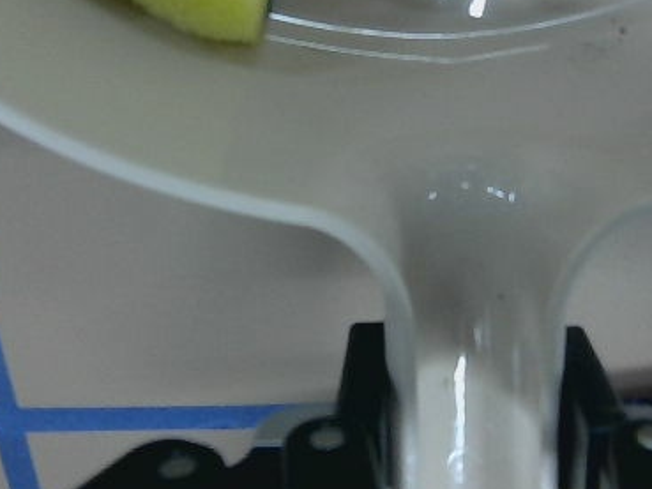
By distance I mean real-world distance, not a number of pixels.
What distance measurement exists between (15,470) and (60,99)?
0.181 m

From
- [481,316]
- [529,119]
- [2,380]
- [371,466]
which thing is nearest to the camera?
[371,466]

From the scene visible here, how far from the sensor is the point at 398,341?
0.139 metres

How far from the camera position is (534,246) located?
0.455 ft

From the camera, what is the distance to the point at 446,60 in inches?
7.07

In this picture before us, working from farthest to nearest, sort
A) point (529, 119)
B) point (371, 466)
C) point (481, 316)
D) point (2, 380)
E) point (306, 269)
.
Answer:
point (2, 380) → point (306, 269) → point (529, 119) → point (481, 316) → point (371, 466)

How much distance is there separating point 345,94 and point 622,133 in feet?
0.185

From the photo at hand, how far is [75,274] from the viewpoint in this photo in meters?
0.240

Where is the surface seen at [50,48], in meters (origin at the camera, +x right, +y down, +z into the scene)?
(-0.048, -0.034, 0.147)

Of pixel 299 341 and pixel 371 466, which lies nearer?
pixel 371 466

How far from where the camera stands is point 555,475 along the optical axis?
138 millimetres

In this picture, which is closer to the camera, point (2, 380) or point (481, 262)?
point (481, 262)

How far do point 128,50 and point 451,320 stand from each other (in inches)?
3.09

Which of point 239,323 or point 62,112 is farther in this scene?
point 239,323

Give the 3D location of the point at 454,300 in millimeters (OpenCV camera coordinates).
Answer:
(22, 9, 138)

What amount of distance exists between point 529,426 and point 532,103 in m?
0.065

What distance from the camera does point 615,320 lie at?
0.247 metres

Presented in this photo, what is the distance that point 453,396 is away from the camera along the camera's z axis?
139 mm

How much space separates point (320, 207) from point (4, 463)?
0.189 m

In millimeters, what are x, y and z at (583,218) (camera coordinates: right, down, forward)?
(44, -4, 138)

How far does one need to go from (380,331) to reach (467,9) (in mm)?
78

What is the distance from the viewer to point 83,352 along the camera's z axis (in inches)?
10.06

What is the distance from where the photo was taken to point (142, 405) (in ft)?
0.876
